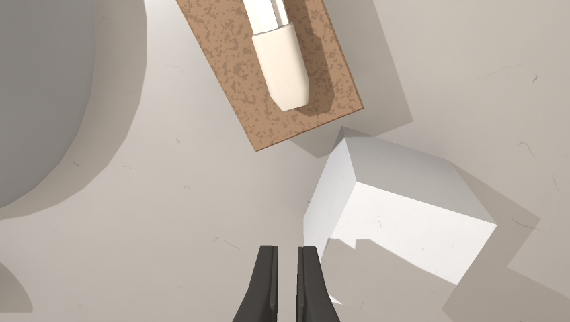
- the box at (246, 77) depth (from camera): 14.7cm
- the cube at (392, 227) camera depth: 15.0cm
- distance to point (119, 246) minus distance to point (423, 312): 5.9cm
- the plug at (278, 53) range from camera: 12.9cm
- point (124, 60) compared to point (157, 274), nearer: point (124, 60)
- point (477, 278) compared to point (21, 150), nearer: point (21, 150)
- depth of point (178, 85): 18.5cm
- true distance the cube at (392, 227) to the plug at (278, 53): 7.5cm
